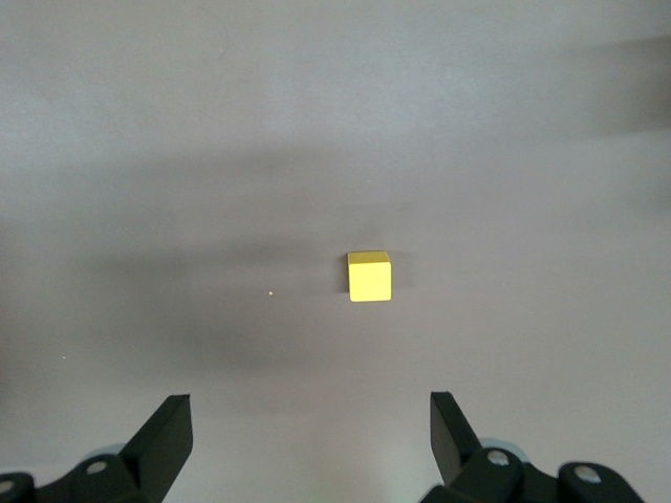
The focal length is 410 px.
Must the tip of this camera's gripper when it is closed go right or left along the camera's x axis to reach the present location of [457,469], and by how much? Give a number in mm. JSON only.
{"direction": "right", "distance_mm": 46}

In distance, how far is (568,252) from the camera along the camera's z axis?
528 mm

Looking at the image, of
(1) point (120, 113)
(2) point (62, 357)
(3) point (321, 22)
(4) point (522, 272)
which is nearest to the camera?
(3) point (321, 22)

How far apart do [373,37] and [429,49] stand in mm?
64

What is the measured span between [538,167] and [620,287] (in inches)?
8.23

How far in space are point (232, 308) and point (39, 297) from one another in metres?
0.264

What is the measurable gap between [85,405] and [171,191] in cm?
36.2

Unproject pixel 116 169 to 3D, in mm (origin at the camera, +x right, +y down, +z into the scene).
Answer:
(-273, -104, 497)

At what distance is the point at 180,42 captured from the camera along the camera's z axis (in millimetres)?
454

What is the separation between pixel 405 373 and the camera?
1.916 feet

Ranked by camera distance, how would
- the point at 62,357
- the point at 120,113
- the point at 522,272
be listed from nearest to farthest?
the point at 120,113, the point at 522,272, the point at 62,357

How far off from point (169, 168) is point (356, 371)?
1.218ft

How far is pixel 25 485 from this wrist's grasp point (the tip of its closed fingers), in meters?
0.093

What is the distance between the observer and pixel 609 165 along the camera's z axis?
494mm

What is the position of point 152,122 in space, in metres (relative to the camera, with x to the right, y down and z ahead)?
(-0.221, -0.156, 0.480)

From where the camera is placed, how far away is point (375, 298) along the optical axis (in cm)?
49.5

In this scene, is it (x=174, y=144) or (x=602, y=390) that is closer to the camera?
(x=174, y=144)

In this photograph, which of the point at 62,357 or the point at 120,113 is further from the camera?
the point at 62,357

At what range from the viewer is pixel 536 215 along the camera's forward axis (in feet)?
1.684

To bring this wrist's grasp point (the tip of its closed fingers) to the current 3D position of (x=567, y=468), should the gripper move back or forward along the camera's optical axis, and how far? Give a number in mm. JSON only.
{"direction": "back", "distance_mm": 66}

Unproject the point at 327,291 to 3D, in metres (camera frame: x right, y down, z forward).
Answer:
(-0.014, 0.052, 0.546)

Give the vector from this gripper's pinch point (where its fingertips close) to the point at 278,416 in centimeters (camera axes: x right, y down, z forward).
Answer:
(-7.9, 18.5, 44.2)

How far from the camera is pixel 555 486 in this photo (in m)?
0.100

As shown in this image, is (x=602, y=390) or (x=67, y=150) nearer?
(x=67, y=150)

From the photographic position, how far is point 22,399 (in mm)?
598

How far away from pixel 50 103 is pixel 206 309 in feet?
1.017

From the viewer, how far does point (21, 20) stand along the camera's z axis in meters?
0.448
